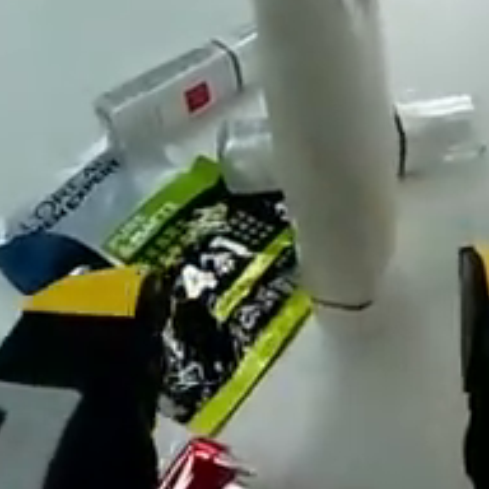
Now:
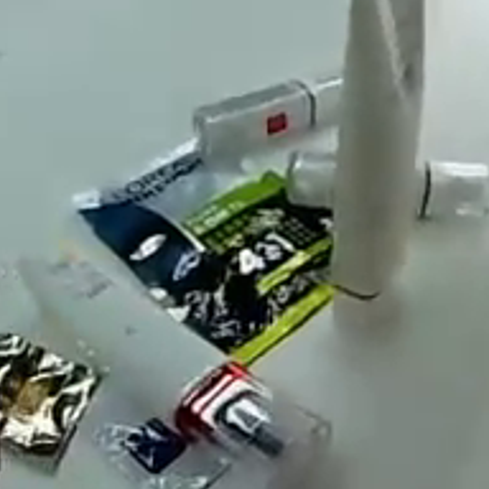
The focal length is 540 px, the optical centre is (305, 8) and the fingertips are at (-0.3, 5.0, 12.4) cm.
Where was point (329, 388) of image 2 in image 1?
[340, 431]
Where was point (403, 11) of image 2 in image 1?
out of view
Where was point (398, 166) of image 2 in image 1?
[361, 103]
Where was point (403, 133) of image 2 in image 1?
[360, 57]
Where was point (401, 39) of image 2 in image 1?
out of view
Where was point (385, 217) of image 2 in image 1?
[357, 184]
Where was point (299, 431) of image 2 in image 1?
out of view
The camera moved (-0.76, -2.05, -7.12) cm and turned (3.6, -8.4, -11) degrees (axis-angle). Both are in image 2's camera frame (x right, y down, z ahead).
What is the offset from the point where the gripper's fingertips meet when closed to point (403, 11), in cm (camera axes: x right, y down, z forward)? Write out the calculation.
Same point in image 1: out of view, so can't triangulate
Depth by eye: about 17.9 cm
Right of the camera = (x - centre x) * depth / focal length = (403 - 305) * 17.9 / 540 = 3.2 cm
Down from the camera = (y - centre y) * depth / focal length = (11 - 8) * 17.9 / 540 = 0.1 cm
From the fingertips = (right, down, depth) - fingertips = (3.2, 0.1, 17.9) - (-0.3, 5.0, 12.4) = (3.5, -4.9, 5.5) cm
Between the fingers? no
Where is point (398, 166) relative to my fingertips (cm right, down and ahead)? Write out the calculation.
Same point in image 1: (361, 103)
Lens distortion: too large to triangulate
Depth by eye: about 19.2 cm
Right of the camera: about 3.5 cm
Down from the camera: about 5.9 cm
From the fingertips = (right, down, depth) - fingertips = (3.5, 5.9, 19.2) - (-0.3, 5.0, 12.4) = (3.8, 0.9, 6.8) cm
Between the fingers? no
